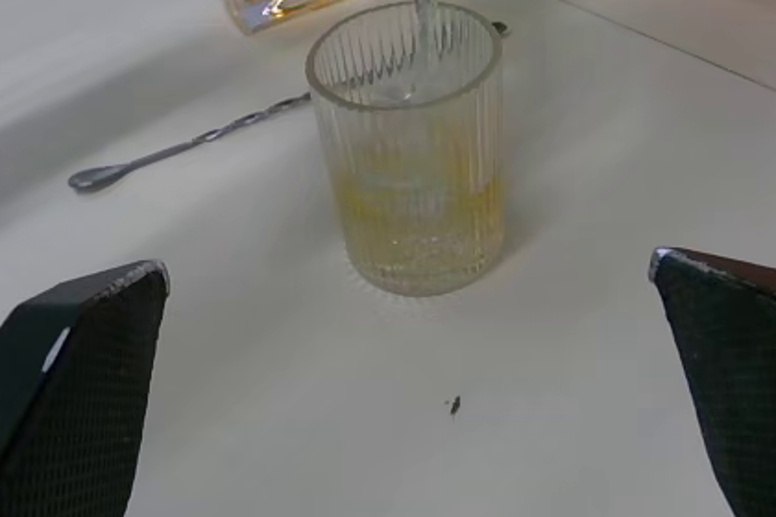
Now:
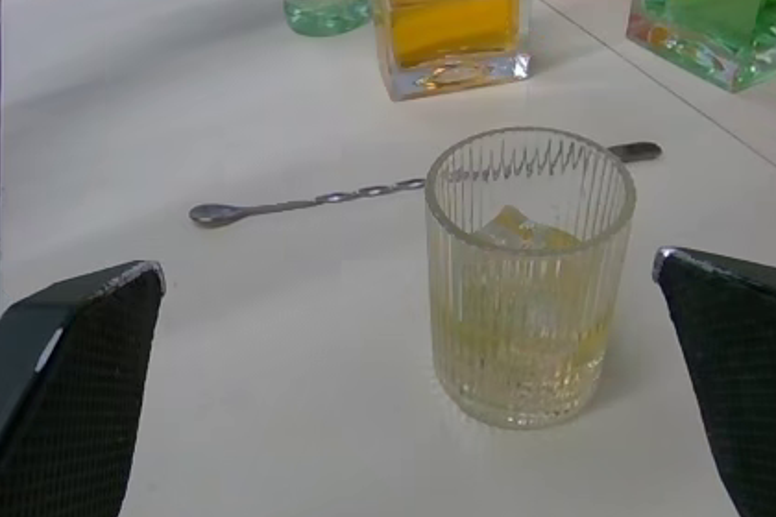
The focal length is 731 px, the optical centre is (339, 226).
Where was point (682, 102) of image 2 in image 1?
out of view
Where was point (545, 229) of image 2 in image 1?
[425, 102]
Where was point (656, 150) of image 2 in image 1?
[503, 27]
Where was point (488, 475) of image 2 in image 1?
[426, 341]
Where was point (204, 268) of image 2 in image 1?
[98, 230]
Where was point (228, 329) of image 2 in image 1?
hidden
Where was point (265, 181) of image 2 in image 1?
[137, 136]
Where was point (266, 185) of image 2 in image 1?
[140, 139]
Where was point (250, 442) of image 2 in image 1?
[192, 375]
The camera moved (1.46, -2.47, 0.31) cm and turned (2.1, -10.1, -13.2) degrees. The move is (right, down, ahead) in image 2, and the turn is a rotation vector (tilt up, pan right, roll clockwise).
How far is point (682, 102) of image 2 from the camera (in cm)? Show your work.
Match in image 1: out of view, so can't triangulate
Depth ~ 42.6 cm
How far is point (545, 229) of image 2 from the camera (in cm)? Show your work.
Match in image 1: (425, 102)
Lens distortion: small
Corrected for the turn = (425, 102) rotated by (-2.1, 10.1, 13.2) degrees = (582, 164)
Parallax in y = 164 - 229 = -65 px
Pixels from centre = 164 - 226 = -62 px
Depth = (focal length * move down - pixels from centre * move ahead) / parallax = (731 * (-2.47) - (-62) * 0.31) / (-65) = (-1805.57 - (-19.22)) / (-65) = -1786.35 / (-65) = 27.5 cm
